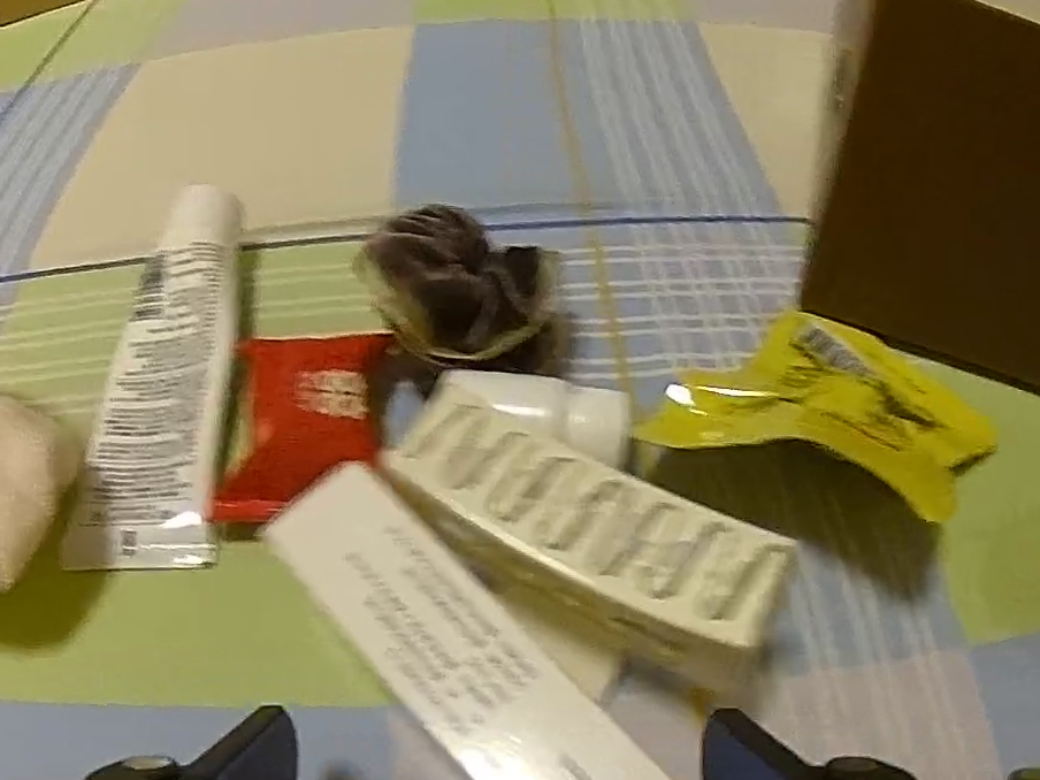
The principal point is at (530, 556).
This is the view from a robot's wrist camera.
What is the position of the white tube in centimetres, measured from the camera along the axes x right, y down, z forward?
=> [-9.8, -3.7, 23.8]
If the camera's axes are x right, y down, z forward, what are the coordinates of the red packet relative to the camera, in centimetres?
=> [-5.1, -2.5, 21.9]
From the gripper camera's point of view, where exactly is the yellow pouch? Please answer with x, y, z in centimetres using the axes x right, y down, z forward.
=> [8.9, -2.9, 20.8]
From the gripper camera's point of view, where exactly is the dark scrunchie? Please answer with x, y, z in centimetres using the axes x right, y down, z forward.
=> [-1.1, -5.8, 21.9]
